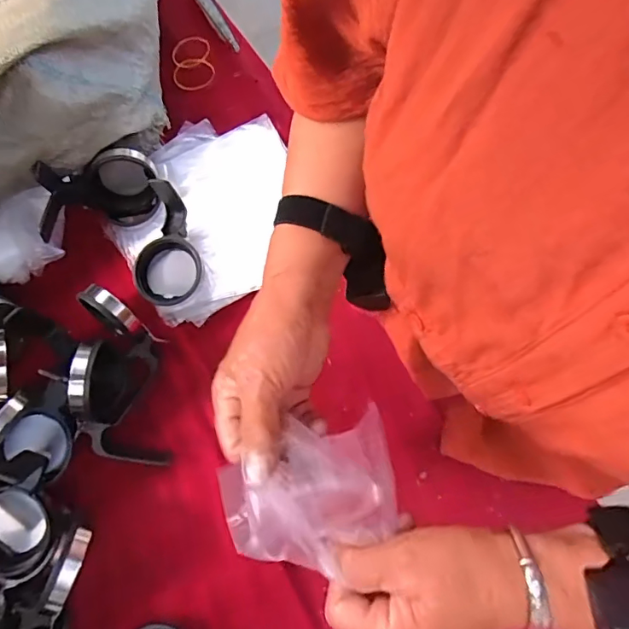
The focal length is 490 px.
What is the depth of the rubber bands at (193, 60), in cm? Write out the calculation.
Edge pixels: (193, 36), (193, 92)
Actual size ≈ 7.2 cm
Apparent size = 92 - 36 = 56 px
Depth = focal length × actual size / apparent size = 490 × 7.2 / 56 = 63.0 cm
